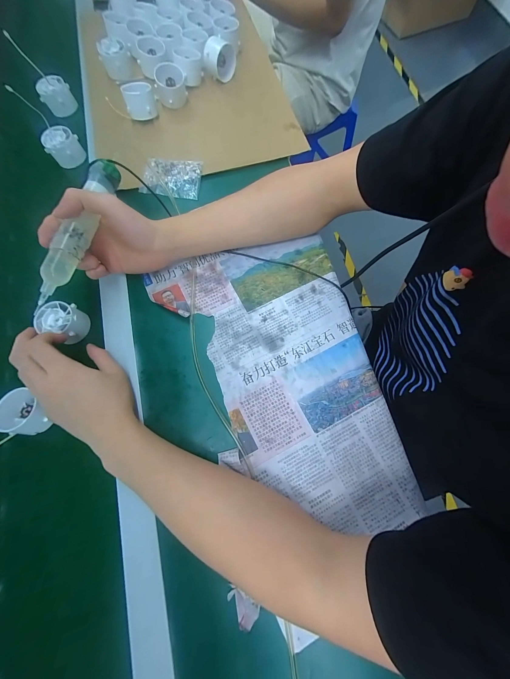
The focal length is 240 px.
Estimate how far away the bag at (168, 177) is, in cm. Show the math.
Endpoints: (142, 178), (201, 178)
True size: about 9.7 cm
Size in the image = 201 - 142 = 59 px
Depth = focal length * true size / size in the image = 240 * 9.7 / 59 = 39.5 cm
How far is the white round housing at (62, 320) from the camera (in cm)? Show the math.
Endpoints: (33, 324), (91, 324)
True size: about 7.9 cm
Size in the image = 91 - 33 = 58 px
Depth = focal length * true size / size in the image = 240 * 7.9 / 58 = 32.7 cm
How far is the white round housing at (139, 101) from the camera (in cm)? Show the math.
Endpoints: (133, 81), (146, 121)
True size: about 7.4 cm
Size in the image = sqrt((146 - 133)^2 + (121 - 81)^2) = 42 px
Depth = focal length * true size / size in the image = 240 * 7.4 / 42 = 42.3 cm
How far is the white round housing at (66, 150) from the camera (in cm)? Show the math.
Endpoints: (46, 129), (82, 164)
True size: about 8.7 cm
Size in the image = sqrt((82 - 46)^2 + (164 - 129)^2) = 50 px
Depth = focal length * true size / size in the image = 240 * 8.7 / 50 = 41.8 cm
